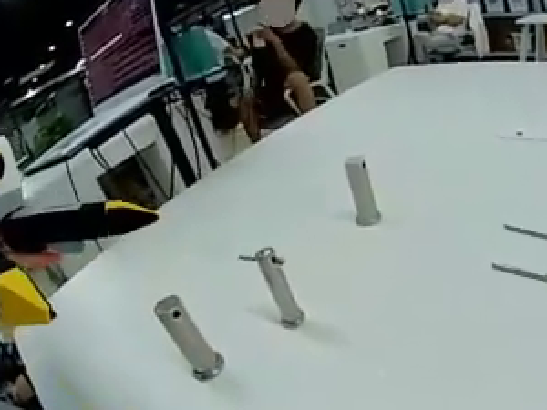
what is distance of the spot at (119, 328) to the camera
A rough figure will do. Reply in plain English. That's 347mm.
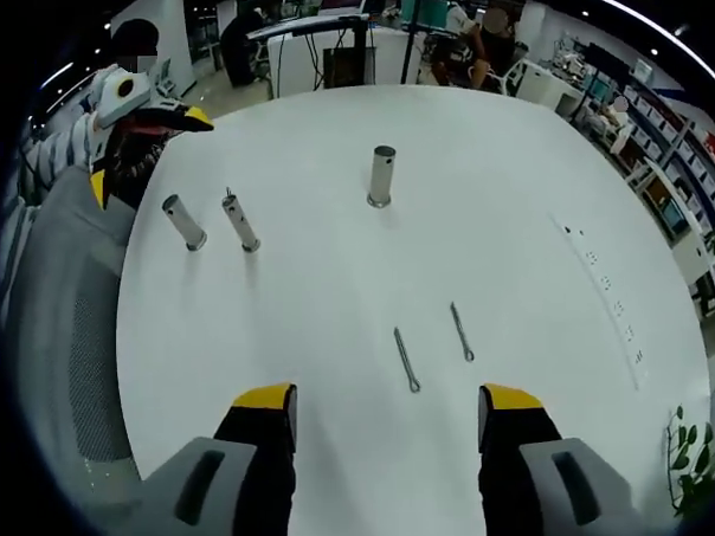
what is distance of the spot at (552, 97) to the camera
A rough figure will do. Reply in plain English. That's 1793mm.
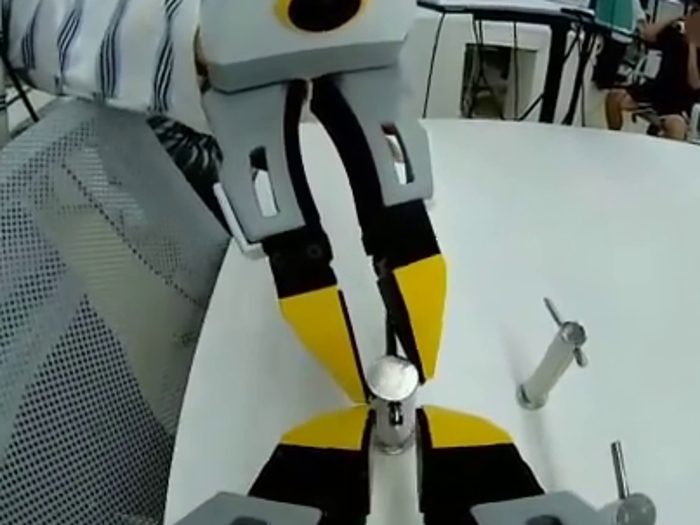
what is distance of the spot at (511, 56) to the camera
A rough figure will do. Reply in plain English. That's 1788mm.
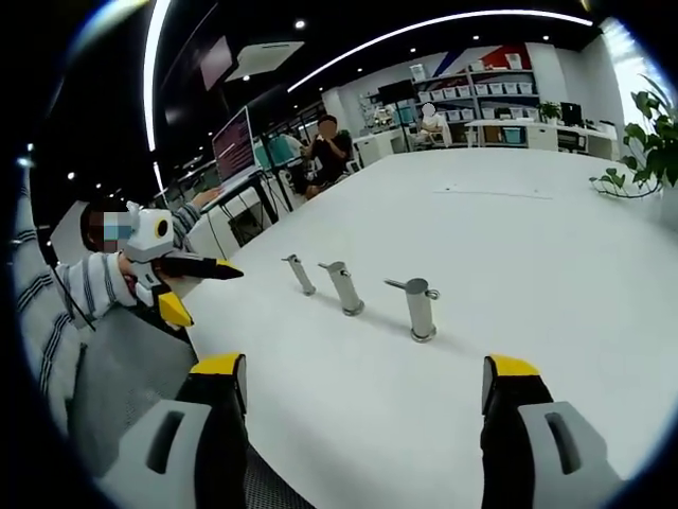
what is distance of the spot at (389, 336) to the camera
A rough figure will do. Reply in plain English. That's 217mm.
